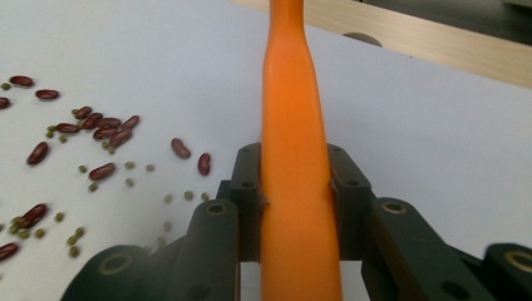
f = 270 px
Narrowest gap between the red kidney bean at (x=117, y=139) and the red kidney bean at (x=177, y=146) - 3.1 centimeters
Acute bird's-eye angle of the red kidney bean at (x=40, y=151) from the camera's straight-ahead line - 10°
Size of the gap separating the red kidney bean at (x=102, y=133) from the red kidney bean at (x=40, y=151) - 2.8 centimeters
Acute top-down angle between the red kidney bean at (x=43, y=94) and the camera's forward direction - 86°
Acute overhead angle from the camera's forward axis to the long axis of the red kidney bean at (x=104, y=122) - 88°
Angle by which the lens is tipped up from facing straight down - 32°
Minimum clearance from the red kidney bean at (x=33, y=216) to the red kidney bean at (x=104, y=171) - 2.6 centimeters
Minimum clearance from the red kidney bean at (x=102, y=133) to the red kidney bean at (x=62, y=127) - 1.3 centimeters
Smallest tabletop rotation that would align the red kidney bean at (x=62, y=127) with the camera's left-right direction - 1°
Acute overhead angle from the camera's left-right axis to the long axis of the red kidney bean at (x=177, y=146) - 44°
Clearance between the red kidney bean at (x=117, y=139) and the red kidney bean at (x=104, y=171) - 1.5 centimeters
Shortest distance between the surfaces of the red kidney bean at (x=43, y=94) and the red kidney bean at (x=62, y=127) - 3.0 centimeters
